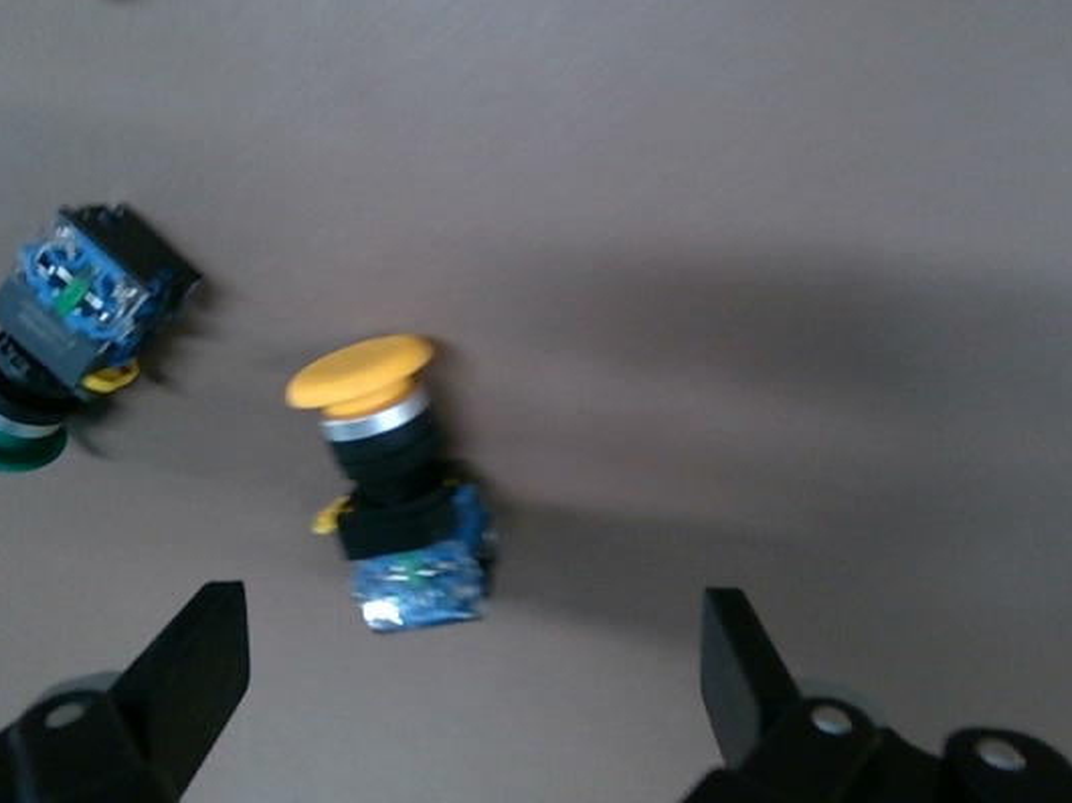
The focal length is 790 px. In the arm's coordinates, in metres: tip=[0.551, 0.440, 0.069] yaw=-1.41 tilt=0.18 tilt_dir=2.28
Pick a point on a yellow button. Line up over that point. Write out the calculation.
Yellow button: at (369, 377)
Where the gripper would land: (531, 471)
Error right in the image: about -0.039 m
Error up in the image: about 0.036 m
Image right, in the arm's axes = (cos(yaw), sin(yaw)) = (cos(-1.41), sin(-1.41)) = (0.160, -0.987)
Image up, in the arm's axes = (-sin(yaw), cos(yaw)) = (0.987, 0.160)
Move = error right * image right + error up * image up = -0.039 * (0.160, -0.987) + 0.036 * (0.987, 0.160) = (0.029, 0.044) m
Target = tip + move = (0.551, 0.440) + (0.029, 0.044) = (0.580, 0.484) m
Length of the move = sqrt(0.029^2 + 0.044^2) = 0.053 m
Lined up already (within 0.02 m)? 0.053 >= 0.02, so no
